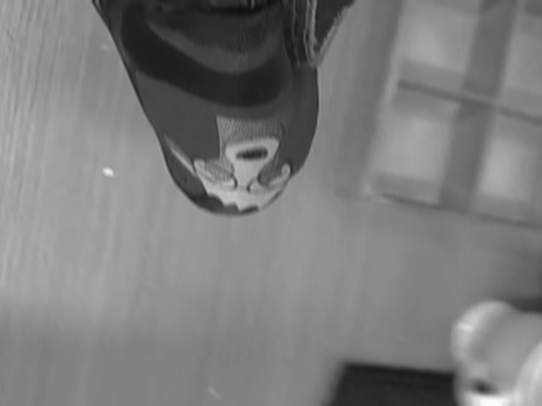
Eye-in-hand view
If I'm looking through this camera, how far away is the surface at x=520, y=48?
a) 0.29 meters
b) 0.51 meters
b) 0.51 meters
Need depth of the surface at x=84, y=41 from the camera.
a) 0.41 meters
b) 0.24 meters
a) 0.41 meters
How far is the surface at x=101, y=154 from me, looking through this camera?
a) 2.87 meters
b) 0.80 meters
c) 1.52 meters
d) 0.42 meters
d) 0.42 meters
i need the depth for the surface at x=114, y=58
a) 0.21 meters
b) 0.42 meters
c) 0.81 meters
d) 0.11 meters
b) 0.42 meters
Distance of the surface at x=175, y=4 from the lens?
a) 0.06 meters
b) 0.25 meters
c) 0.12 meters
c) 0.12 meters
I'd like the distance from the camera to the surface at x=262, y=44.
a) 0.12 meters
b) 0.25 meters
a) 0.12 meters
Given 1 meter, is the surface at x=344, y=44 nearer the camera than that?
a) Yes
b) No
a) Yes
